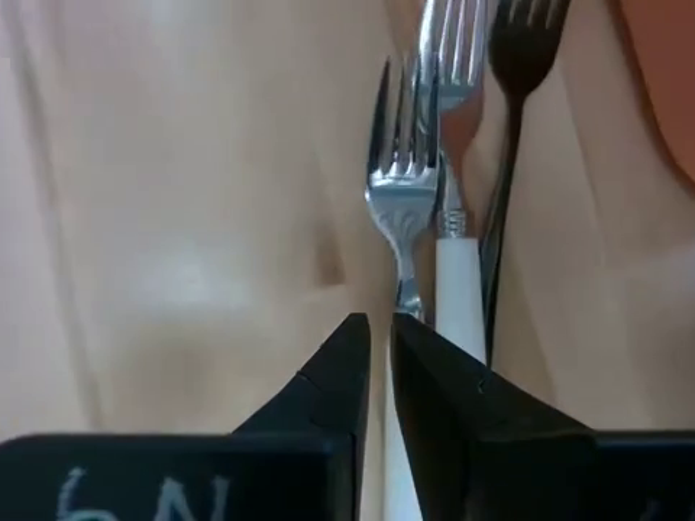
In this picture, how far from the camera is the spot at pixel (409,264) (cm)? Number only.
14.7
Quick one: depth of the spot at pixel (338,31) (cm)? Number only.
15.5
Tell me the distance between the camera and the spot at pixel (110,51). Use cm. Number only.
14.8
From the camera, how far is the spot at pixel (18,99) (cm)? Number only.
14.5
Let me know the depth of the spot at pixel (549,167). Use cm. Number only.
15.8
